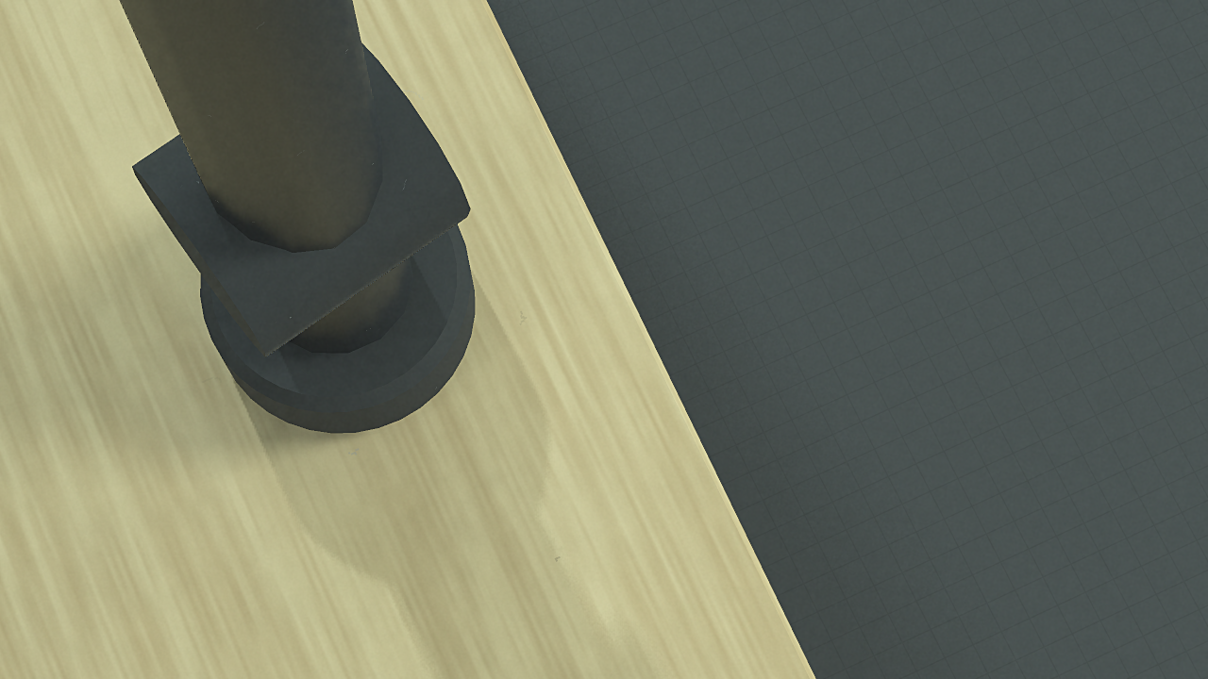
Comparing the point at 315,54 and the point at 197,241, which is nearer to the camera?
the point at 315,54

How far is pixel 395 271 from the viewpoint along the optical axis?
75.5 centimetres

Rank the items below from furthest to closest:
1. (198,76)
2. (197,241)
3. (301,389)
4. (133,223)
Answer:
(133,223) > (301,389) > (197,241) > (198,76)

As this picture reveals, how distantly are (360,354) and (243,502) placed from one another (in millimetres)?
67

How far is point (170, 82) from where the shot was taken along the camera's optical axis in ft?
1.87

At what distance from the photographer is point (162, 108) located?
848 millimetres

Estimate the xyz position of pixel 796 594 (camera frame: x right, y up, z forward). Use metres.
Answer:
(0.126, -0.167, 1.649)

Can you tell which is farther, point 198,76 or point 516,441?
point 516,441

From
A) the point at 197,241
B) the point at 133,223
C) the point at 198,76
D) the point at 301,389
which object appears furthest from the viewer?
the point at 133,223

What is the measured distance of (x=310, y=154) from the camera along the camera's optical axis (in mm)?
614

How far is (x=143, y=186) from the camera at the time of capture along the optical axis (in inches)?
28.09

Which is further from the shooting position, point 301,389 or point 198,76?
point 301,389

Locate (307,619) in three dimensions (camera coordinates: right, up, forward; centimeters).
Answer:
(-9.4, -8.9, 79.9)

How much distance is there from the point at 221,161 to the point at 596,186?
111.8cm

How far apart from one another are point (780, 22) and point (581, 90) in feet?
0.49

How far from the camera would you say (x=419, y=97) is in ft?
2.78

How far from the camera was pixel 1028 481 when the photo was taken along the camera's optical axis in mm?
1669

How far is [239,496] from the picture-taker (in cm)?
81.1

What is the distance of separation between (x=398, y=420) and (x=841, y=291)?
36.35 inches

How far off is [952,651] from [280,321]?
1.01 metres

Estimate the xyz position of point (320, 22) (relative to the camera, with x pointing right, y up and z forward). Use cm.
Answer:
(-6.2, 7.0, 55.1)

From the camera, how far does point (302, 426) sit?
811 mm

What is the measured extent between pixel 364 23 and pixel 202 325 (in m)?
0.12
